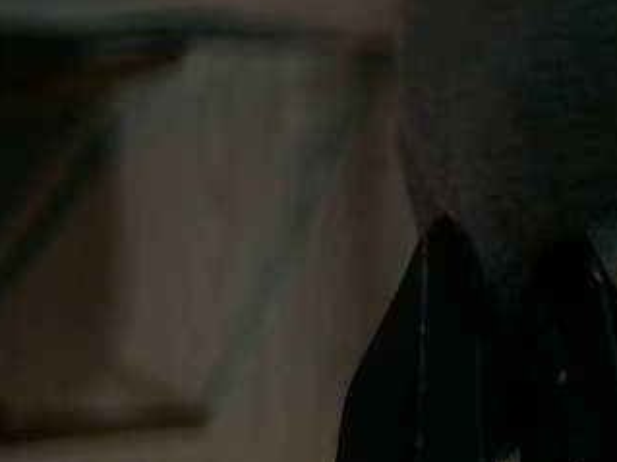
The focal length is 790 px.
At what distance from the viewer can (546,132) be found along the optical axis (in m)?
0.08

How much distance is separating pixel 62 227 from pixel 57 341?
0.12 metres

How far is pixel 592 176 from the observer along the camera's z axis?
3.25 inches

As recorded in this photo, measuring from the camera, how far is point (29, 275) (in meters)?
0.94

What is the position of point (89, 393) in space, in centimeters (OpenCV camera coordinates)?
(-22.7, 16.9, 90.8)

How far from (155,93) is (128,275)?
0.20 meters

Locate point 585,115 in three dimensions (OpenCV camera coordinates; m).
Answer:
(0.030, -0.013, 0.083)

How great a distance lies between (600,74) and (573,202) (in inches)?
0.59

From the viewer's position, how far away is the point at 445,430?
71 mm

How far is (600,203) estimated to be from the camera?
83mm

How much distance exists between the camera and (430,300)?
8.2 centimetres

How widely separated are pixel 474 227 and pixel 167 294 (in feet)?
2.64

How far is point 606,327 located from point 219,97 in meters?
0.80

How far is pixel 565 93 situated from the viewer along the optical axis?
84mm

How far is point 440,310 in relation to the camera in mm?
81

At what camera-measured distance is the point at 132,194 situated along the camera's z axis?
35.15 inches

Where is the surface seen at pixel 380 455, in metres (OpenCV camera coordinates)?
(0.006, 0.019, 0.071)
